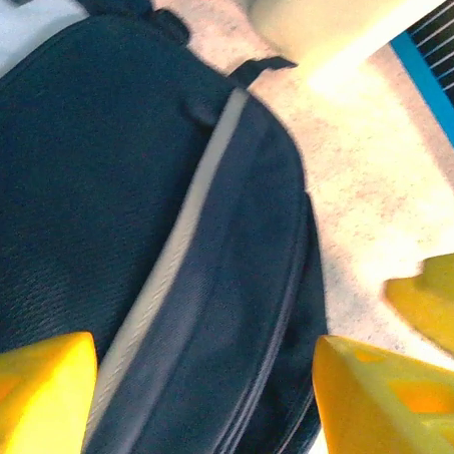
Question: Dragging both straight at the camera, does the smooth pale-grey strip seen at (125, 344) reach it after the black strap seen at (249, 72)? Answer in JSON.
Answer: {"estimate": "no"}

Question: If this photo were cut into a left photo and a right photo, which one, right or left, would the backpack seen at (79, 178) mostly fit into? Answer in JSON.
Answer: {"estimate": "left"}

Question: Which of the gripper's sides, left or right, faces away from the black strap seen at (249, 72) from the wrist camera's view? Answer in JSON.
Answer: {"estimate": "left"}

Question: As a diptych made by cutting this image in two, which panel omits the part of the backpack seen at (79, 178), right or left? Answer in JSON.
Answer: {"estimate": "right"}

